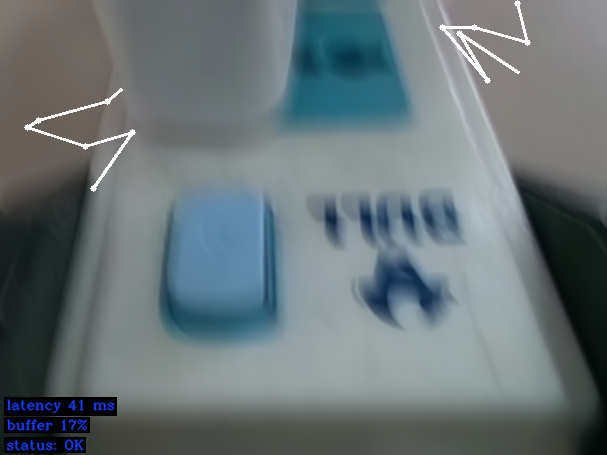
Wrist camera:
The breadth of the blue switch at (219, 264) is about 0.5 in.
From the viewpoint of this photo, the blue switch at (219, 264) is 3.1 in away.
